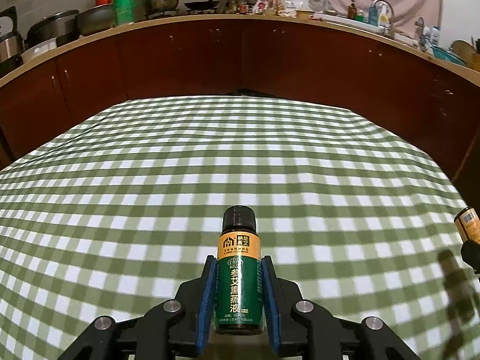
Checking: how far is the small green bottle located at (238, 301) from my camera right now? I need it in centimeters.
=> It's 9.9 cm away.
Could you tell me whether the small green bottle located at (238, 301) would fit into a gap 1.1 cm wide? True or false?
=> false
